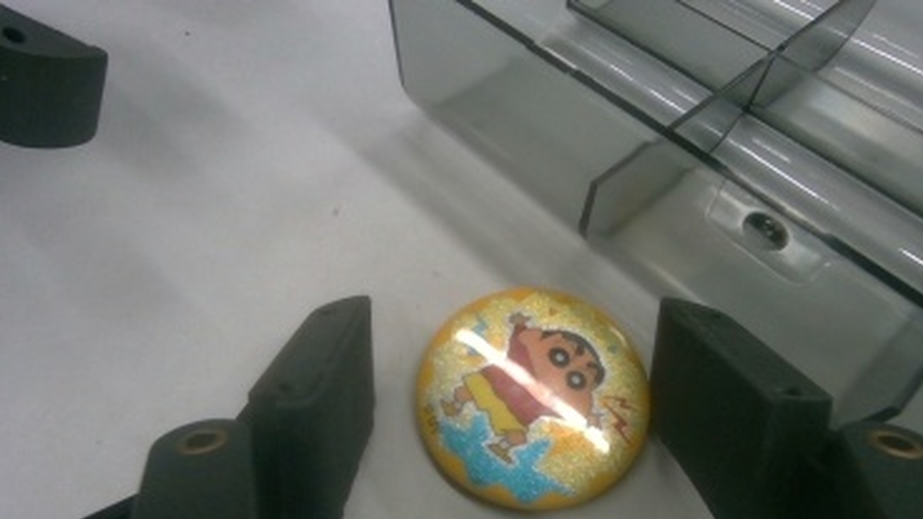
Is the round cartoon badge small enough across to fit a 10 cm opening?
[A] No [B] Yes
B
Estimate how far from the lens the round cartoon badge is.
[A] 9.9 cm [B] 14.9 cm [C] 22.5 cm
A
